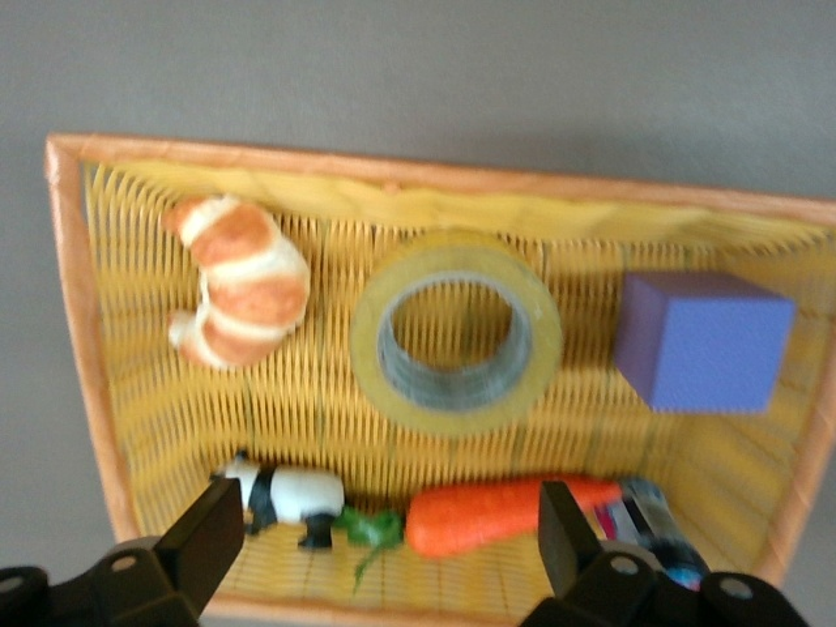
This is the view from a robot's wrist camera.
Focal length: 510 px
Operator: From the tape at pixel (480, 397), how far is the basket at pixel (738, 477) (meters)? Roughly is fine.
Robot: The distance is about 0.17 meters.
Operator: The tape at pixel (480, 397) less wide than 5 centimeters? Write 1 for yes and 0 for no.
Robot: 0
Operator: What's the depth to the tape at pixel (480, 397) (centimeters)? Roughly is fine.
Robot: Somewhere near 29 centimeters.
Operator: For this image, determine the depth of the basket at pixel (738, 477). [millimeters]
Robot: 304 millimeters, roughly.
